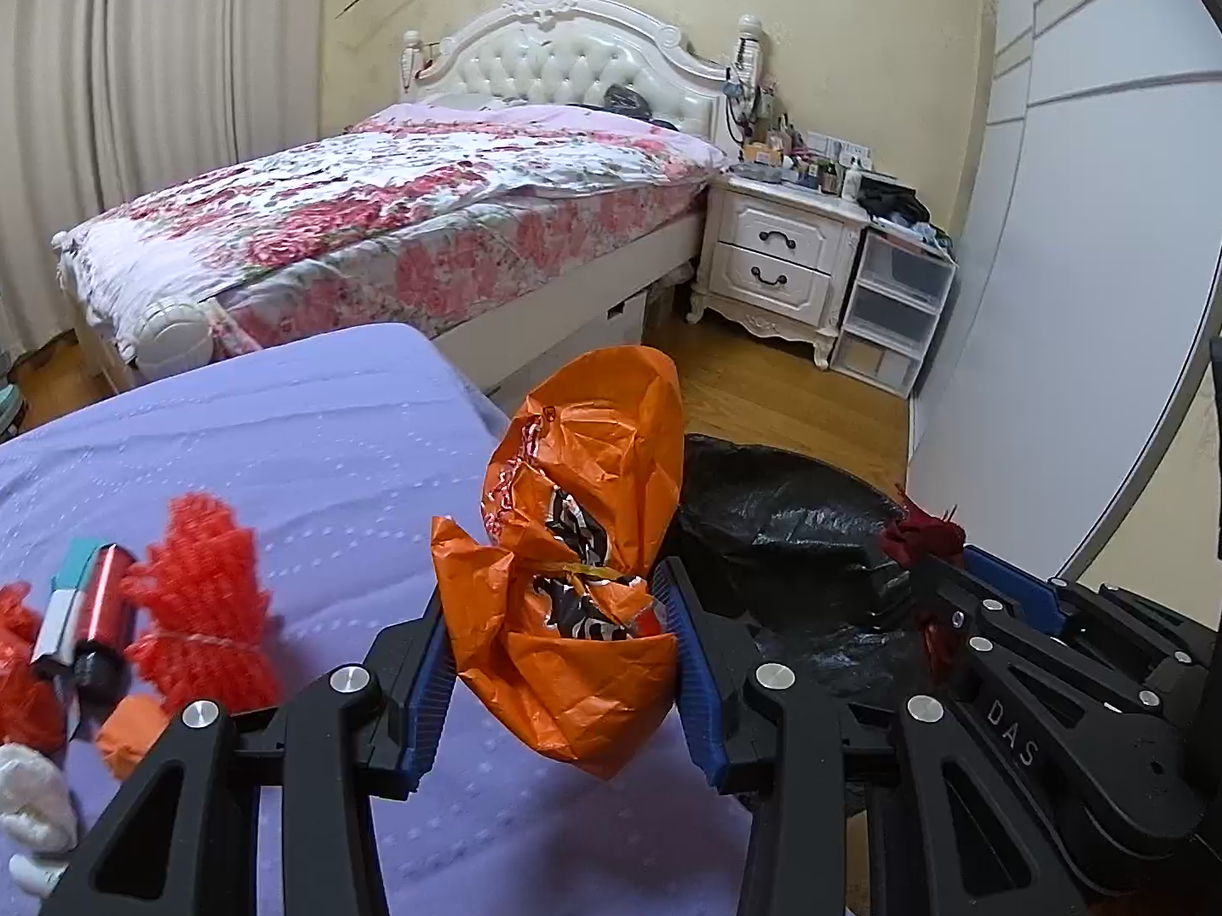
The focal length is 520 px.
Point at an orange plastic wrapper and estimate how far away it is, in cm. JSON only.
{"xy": [560, 640], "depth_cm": 9.0}
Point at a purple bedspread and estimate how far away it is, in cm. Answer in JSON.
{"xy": [527, 870], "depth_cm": 11.3}
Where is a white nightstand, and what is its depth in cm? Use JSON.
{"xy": [777, 255], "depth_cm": 152.4}
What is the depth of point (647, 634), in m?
0.093
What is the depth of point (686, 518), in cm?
38.4
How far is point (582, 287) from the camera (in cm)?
116.3
